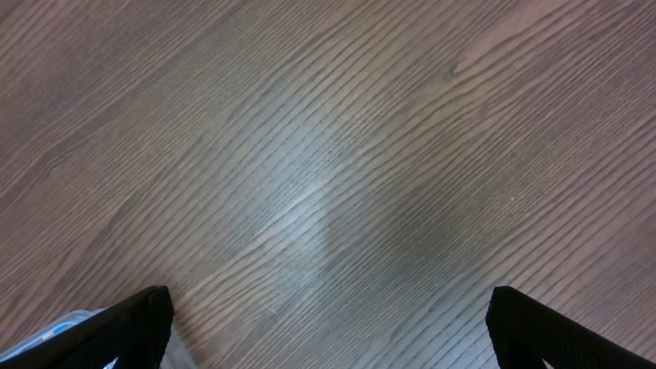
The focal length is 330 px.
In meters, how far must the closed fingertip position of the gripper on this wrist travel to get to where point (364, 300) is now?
0.26

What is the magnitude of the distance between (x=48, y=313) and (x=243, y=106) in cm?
31.1

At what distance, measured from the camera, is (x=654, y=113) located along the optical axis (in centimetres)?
32.9

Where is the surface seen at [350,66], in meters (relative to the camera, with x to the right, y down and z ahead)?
(0.026, -0.123, 0.350)

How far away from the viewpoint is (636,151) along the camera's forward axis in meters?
0.33

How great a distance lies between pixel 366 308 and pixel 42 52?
1.496ft

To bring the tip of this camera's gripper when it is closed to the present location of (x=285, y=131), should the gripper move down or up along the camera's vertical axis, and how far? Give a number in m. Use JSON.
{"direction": "up", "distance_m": 0.089}

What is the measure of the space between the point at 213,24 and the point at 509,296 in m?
0.38

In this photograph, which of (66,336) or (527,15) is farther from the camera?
(527,15)

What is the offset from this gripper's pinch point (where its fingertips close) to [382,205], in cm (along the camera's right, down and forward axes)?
(6.0, -1.2, 24.8)

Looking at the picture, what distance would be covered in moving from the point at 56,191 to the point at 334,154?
12.23 inches

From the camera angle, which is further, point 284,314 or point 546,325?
point 284,314

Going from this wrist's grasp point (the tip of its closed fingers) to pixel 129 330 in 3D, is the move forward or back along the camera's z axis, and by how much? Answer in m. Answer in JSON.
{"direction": "back", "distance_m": 0.017}

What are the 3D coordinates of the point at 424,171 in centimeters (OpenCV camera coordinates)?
(10.2, -1.2, 34.1)

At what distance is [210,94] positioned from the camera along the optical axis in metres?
0.36

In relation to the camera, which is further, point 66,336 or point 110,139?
point 110,139

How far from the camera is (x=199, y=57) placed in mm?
361

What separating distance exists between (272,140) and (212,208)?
0.10m

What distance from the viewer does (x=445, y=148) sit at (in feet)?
1.12

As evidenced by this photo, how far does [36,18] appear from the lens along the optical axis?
1.228 feet

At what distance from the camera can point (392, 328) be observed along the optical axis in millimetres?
337

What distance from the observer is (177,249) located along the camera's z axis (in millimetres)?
354

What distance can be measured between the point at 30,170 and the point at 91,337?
41.6 cm

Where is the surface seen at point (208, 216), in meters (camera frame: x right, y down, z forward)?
(-0.124, 0.036, 0.354)

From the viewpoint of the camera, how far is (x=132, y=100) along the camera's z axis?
0.36 m
